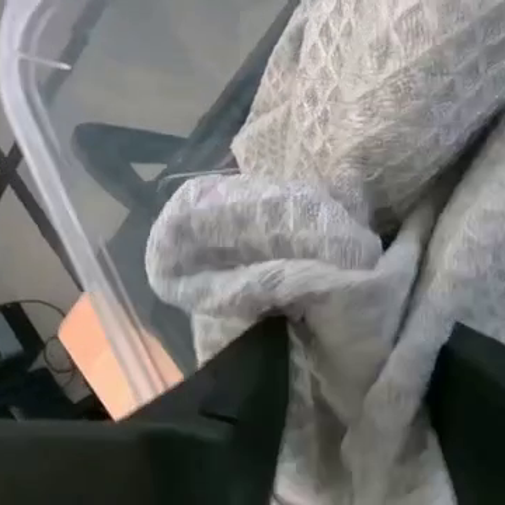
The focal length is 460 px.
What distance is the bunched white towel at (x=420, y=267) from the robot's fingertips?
2.5 centimeters
